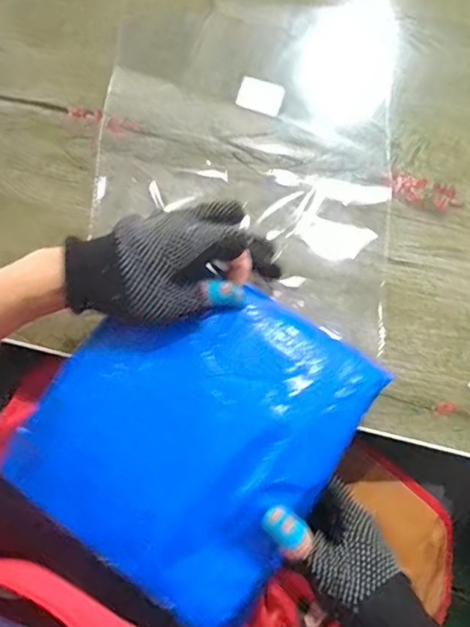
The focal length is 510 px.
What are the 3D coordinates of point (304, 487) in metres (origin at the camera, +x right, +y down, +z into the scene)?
(0.045, 0.113, 0.330)

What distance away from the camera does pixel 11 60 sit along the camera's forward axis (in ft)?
1.590

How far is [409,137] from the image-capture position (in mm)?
467

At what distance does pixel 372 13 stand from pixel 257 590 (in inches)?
20.14

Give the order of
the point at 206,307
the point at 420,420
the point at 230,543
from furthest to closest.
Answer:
1. the point at 420,420
2. the point at 206,307
3. the point at 230,543

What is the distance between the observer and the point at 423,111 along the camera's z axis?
0.471 meters

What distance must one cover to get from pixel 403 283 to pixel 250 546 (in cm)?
24.8

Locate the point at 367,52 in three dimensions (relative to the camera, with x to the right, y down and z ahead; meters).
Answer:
(0.126, -0.249, 0.488)

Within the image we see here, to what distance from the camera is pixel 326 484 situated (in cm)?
37.4

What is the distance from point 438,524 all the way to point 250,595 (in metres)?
0.204

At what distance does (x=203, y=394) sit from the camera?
0.344 metres

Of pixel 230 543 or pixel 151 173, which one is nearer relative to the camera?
pixel 230 543

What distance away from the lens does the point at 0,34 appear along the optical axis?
49.0 cm

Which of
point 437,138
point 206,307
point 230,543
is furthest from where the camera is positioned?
point 437,138

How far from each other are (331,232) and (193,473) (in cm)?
23.9

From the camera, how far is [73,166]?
1.537 feet

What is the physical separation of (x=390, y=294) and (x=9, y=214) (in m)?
0.342

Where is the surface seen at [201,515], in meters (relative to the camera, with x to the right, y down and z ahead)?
(-0.021, 0.127, 0.318)

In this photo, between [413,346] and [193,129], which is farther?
[193,129]

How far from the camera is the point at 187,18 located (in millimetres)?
502

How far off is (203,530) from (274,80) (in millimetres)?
400

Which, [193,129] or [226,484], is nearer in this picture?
[226,484]

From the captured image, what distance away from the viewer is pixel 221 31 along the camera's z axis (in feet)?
1.636
